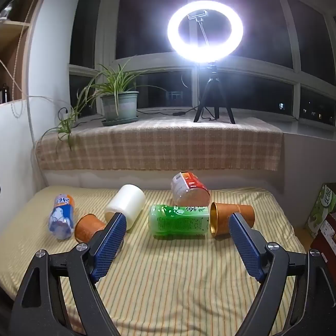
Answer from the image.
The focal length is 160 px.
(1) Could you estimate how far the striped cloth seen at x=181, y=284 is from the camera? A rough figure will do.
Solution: Close to 8 inches.
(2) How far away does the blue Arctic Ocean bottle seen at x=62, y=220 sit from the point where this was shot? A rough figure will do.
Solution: Depth: 11 inches.
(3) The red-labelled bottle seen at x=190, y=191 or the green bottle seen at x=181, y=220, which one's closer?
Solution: The green bottle is the nearer one.
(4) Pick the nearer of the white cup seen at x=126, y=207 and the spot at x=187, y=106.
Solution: Going with the white cup seen at x=126, y=207.
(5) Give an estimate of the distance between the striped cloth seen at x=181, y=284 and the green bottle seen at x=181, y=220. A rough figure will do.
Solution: 5 inches
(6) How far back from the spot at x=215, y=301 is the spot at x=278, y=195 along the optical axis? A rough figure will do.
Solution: Around 12 inches, I think.
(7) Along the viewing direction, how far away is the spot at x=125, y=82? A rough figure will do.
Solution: It's roughly 20 inches from the lens.
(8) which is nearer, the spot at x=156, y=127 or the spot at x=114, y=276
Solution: The spot at x=114, y=276 is in front.
